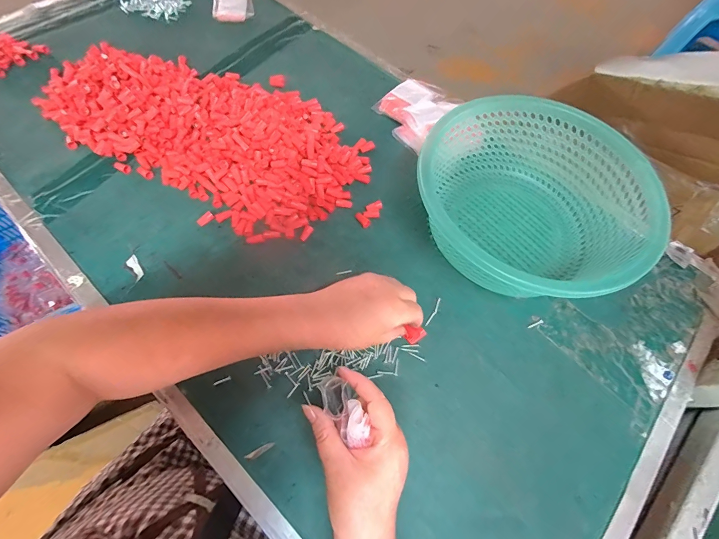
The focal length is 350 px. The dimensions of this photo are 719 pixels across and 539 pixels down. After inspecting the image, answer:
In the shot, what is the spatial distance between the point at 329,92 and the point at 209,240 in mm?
343

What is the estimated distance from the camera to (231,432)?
354mm

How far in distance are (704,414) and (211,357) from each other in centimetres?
54.7

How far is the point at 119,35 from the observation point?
64.3 cm

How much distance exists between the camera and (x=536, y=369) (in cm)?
39.9

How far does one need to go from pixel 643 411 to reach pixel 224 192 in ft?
1.910

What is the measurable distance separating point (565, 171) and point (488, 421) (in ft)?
1.176

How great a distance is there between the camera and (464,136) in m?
0.468

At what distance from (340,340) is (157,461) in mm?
302

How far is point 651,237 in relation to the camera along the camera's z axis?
0.376 m

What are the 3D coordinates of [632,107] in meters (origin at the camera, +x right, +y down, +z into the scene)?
(0.844, -0.500, 1.068)

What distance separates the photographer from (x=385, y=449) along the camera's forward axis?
266 millimetres

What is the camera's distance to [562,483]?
13.69 inches

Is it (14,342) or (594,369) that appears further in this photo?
(594,369)

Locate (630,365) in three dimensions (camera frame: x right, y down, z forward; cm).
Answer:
(31.9, 11.3, 40.6)

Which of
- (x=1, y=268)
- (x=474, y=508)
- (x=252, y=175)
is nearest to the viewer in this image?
(x=474, y=508)

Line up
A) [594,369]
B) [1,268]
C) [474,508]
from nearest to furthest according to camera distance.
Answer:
[474,508] → [594,369] → [1,268]

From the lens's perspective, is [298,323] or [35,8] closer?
[298,323]

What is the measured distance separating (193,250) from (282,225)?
0.120 metres

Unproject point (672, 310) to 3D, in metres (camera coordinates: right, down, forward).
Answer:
(0.403, 0.053, 0.444)

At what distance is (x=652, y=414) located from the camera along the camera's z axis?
0.385m

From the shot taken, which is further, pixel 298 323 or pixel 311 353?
pixel 311 353

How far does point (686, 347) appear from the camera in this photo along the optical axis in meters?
0.420
